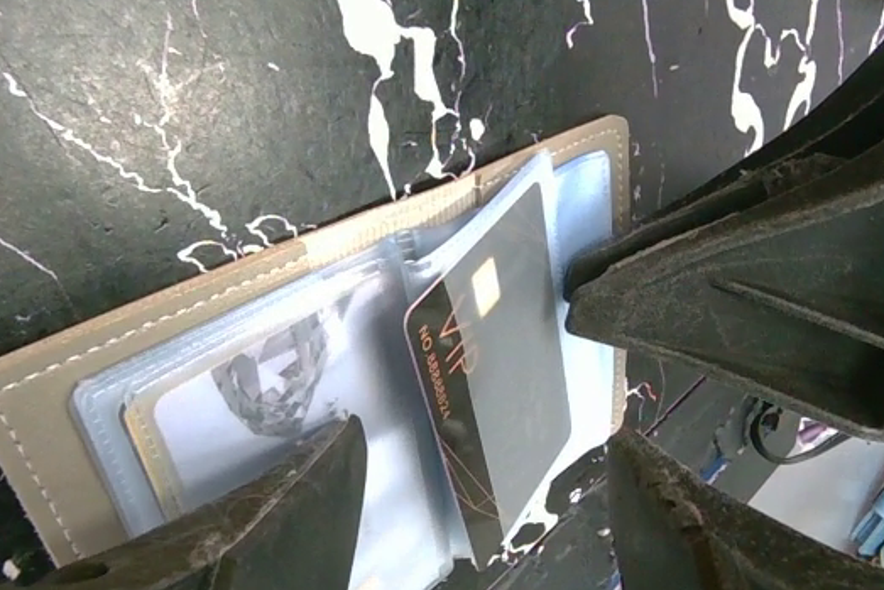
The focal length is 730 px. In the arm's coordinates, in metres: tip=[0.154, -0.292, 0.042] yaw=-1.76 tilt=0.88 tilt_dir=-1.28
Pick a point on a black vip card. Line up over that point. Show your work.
Black vip card: at (480, 322)
Where the gripper would land: (436, 413)
Error right in the picture ≈ 0.017 m
Error up in the picture ≈ 0.014 m
Picture right, in the arm's axes = (cos(yaw), sin(yaw)) = (cos(-1.76), sin(-1.76)) = (-0.188, -0.982)
Picture up, in the arm's axes = (-sin(yaw), cos(yaw)) = (0.982, -0.188)
Move = error right × picture right + error up × picture up = 0.017 × (-0.188, -0.982) + 0.014 × (0.982, -0.188) = (0.011, -0.019) m
Goal = tip + move = (0.154, -0.292) + (0.011, -0.019) = (0.165, -0.311) m
Distance to move = √(0.011² + (-0.019)²) = 0.022 m
Lined up to begin with (within 0.02 m)? 0.022 ≥ 0.02, so no
